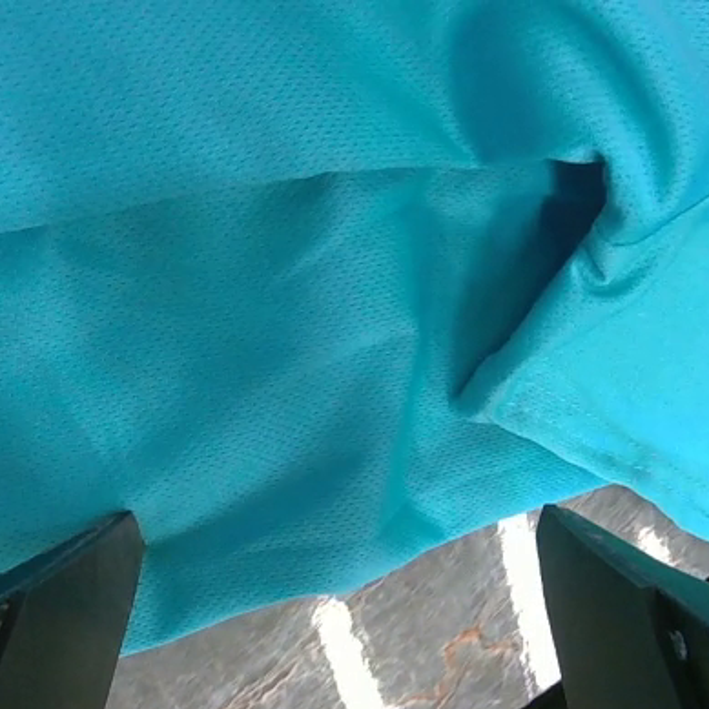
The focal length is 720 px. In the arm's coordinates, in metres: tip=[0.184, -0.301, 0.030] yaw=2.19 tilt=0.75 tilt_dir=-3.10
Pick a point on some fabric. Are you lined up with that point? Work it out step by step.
Fabric: pixel (325, 287)
Going straight down, the gripper lands at: (312, 512)
Offset right in the picture ≈ 0.004 m
Offset up in the picture ≈ 0.049 m
Picture right, in the arm's axes = (cos(yaw), sin(yaw)) = (cos(2.19), sin(2.19)) = (-0.580, 0.814)
Picture up, in the arm's axes = (-sin(yaw), cos(yaw)) = (-0.814, -0.580)
Move = offset right × picture right + offset up × picture up = 0.004 × (-0.580, 0.814) + 0.049 × (-0.814, -0.580) = (-0.042, -0.025) m
Goal = tip + move = (0.184, -0.301) + (-0.042, -0.025) = (0.142, -0.326) m
Distance to move = √((-0.042)² + (-0.025)²) = 0.049 m
Lined up (within 0.02 m)? 0.049 ≥ 0.02, so no
